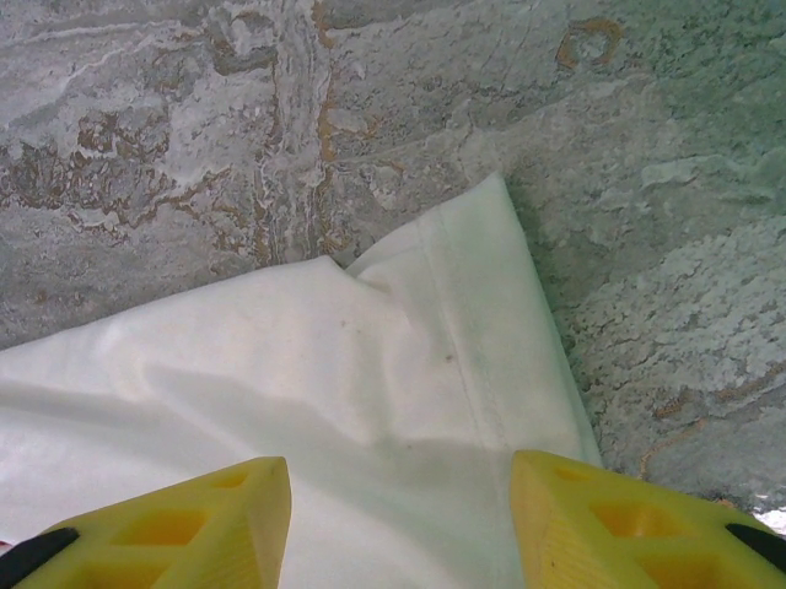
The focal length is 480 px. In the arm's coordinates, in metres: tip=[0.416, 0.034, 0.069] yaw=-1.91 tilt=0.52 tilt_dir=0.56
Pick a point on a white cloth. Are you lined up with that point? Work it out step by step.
White cloth: at (397, 374)
Spot straight below the gripper: (468, 397)
Gap right in the image ≈ -0.023 m
Gap up in the image ≈ 0.004 m
Image right, in the arm's axes = (cos(yaw), sin(yaw)) = (cos(-1.91), sin(-1.91)) = (-0.333, -0.943)
Image up, in the arm's axes = (-sin(yaw), cos(yaw)) = (0.943, -0.333)
Move = gap right · image right + gap up · image up = -0.023 · (-0.333, -0.943) + 0.004 · (0.943, -0.333) = (0.011, 0.020) m
New position = tip + move = (0.416, 0.034) + (0.011, 0.020) = (0.427, 0.054) m
Distance to move = √(0.011² + 0.020²) = 0.023 m
Lined up (within 0.02 m)? 0.023 ≥ 0.02, so no
